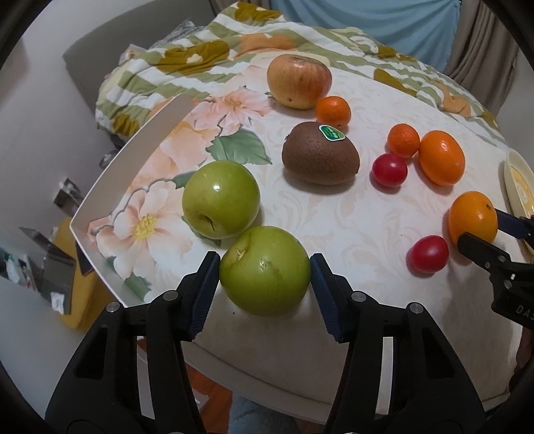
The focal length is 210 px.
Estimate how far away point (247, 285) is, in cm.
9.2
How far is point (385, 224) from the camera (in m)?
0.147
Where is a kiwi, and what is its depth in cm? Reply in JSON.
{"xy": [314, 159], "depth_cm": 14.3}
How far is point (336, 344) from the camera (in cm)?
10.9
